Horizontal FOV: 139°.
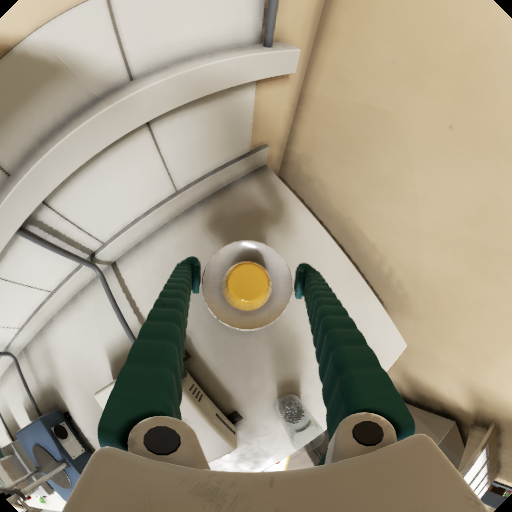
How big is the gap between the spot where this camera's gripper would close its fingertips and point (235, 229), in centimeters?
20.3

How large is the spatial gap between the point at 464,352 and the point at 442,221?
1.270 ft

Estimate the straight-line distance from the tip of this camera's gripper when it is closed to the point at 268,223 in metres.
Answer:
0.221

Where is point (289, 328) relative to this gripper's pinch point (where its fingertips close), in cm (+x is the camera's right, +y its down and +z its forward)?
(8.3, 12.5, 12.6)

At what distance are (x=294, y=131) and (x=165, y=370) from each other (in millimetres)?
562

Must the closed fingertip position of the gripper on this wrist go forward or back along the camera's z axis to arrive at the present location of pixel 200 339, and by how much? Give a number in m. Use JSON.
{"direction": "forward", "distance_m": 0.105}

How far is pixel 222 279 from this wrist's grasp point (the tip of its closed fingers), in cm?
3.8

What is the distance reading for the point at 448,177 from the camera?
0.723 feet

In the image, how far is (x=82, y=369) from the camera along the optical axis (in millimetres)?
349

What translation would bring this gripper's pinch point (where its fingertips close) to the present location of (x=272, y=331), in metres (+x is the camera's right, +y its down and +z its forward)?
(0.046, 0.129, 0.121)

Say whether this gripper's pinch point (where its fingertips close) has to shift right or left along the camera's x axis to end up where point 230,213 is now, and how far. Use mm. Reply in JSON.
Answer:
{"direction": "left", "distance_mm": 49}

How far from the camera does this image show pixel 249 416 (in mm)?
364

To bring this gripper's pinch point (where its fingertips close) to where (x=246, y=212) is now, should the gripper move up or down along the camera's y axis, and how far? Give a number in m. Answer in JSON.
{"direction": "up", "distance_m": 0.133}

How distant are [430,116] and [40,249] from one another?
2.236 feet

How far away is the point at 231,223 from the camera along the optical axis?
48.3 centimetres

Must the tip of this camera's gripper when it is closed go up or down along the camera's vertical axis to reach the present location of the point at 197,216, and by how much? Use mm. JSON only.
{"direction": "up", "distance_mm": 124}

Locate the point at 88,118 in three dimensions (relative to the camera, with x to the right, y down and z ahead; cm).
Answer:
(-18.0, -14.8, 14.0)

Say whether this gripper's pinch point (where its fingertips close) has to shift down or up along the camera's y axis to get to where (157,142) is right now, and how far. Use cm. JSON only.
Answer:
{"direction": "up", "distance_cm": 21.2}

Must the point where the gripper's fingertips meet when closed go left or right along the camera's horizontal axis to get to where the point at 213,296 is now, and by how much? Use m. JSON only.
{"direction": "left", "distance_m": 0.050}

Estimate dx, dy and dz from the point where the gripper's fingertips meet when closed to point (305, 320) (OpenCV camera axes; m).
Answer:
(0.119, 0.110, 0.132)
